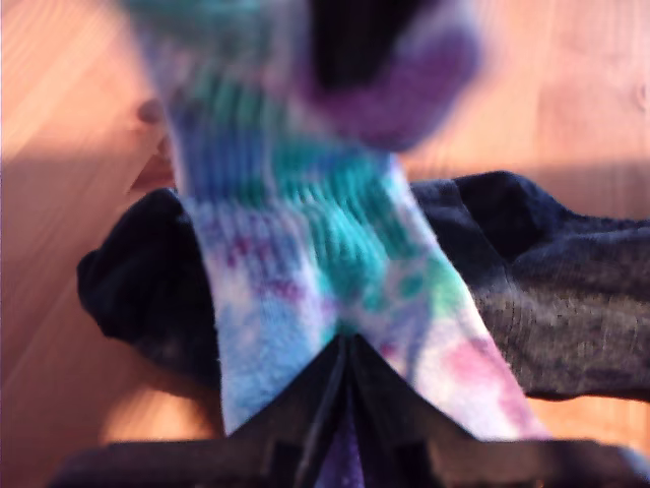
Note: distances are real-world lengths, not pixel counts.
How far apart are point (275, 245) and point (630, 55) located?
0.666ft

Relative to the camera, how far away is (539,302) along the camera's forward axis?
0.147 m

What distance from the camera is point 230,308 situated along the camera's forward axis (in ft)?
0.422

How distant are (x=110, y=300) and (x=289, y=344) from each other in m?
0.054

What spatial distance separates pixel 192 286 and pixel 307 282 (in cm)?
3.6

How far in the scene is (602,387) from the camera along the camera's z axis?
0.143 meters

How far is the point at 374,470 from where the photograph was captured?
0.095 meters

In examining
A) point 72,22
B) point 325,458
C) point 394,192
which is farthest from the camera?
point 72,22

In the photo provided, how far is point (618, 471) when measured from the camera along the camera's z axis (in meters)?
0.052

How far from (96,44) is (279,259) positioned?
5.84 inches

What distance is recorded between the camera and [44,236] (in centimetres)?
16.0

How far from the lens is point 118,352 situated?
14.3 cm

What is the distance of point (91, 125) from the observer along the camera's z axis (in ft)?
0.603

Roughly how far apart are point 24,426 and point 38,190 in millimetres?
83

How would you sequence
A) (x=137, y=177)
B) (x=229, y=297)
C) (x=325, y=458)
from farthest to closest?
1. (x=137, y=177)
2. (x=229, y=297)
3. (x=325, y=458)

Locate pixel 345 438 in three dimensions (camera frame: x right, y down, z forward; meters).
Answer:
(0.002, 0.045, 0.112)

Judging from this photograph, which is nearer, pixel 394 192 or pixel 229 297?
pixel 229 297

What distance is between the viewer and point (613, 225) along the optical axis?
16.1 cm

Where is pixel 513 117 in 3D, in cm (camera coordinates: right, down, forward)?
(7.6, -5.8, 19.8)

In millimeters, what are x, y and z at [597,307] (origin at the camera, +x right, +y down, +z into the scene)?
(83, 17, 146)

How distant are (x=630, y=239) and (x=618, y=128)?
7.5cm

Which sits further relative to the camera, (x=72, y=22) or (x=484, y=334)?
(x=72, y=22)

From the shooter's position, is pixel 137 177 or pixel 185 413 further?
pixel 137 177
